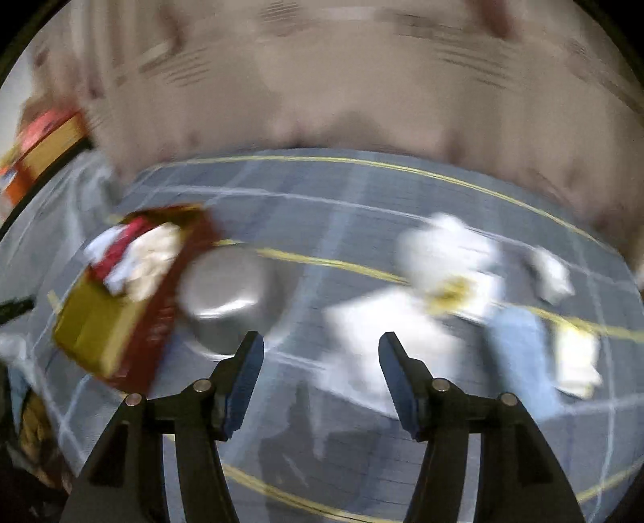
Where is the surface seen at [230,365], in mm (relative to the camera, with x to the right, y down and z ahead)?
(-36, 37, 89)

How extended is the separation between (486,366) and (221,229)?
1.139 feet

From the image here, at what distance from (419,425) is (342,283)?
18.7 cm

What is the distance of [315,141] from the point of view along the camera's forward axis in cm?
41.7

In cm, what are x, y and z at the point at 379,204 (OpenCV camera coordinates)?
(8.0, -9.3, 32.4)

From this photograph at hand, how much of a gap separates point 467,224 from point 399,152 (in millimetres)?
186

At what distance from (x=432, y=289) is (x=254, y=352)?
14.9 centimetres

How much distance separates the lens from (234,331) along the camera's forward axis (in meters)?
0.195

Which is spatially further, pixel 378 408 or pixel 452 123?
pixel 452 123

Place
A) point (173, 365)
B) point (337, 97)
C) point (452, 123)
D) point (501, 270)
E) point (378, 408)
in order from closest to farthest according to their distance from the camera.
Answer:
point (378, 408), point (173, 365), point (501, 270), point (452, 123), point (337, 97)

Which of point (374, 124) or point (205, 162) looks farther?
point (205, 162)

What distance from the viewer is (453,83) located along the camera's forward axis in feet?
0.830

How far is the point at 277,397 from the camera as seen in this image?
0.177m

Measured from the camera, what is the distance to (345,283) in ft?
0.805

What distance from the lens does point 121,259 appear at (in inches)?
9.92

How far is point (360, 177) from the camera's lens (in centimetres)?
36.5

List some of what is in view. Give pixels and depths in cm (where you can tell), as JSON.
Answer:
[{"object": "bowl", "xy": [229, 297], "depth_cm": 19.6}, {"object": "tray", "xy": [93, 334]}]

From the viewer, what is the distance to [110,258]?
0.799 ft
